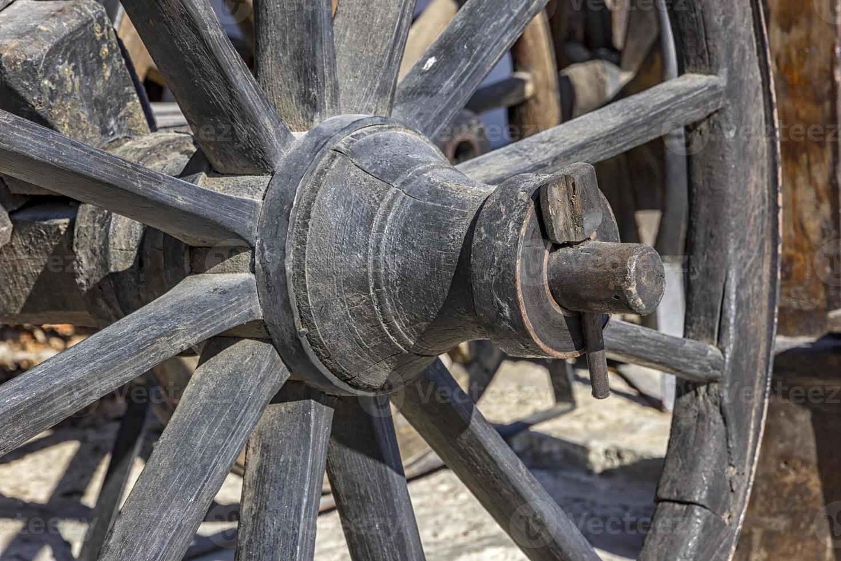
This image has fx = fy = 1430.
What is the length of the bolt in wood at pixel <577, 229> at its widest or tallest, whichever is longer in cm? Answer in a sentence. I'd say 23 centimeters.
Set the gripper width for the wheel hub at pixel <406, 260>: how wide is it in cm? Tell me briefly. Around 27 centimeters across.
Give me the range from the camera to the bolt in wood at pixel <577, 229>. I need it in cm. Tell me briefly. Maybe 142 centimeters.
